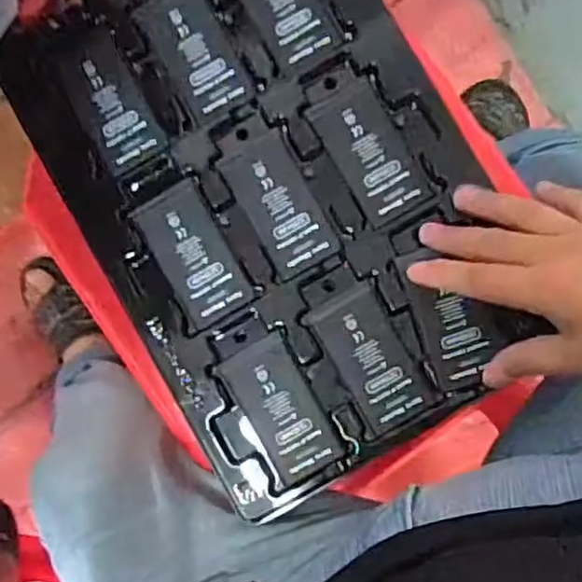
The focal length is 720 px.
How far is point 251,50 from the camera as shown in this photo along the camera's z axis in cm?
45.0

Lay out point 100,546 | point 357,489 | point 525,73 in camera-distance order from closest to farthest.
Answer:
point 357,489
point 100,546
point 525,73

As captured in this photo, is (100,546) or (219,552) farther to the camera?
(100,546)

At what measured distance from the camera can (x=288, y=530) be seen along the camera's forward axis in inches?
16.61

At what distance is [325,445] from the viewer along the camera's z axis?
42.0 cm

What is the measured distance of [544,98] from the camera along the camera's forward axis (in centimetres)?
98.9

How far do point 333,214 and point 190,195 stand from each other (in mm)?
87

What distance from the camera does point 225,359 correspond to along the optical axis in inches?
16.98

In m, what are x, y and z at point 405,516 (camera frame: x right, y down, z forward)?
(0.054, 0.107, 0.330)

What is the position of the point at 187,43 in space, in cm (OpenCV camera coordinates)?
(-6.2, -14.9, 45.6)

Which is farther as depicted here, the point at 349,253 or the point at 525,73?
the point at 525,73

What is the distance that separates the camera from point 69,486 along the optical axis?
1.762ft

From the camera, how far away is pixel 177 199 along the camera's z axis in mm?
446

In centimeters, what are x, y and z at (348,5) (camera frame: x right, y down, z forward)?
(3.6, -17.2, 45.1)

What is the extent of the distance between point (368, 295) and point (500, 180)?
141 millimetres

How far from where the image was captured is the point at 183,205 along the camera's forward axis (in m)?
0.446

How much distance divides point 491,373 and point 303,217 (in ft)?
0.474

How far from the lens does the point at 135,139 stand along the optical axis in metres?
0.453

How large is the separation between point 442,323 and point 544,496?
131mm

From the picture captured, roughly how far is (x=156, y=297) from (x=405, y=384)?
0.158 m

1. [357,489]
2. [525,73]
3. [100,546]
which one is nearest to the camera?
[357,489]

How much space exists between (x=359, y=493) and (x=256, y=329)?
0.116 meters

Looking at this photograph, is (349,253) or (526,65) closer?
(349,253)
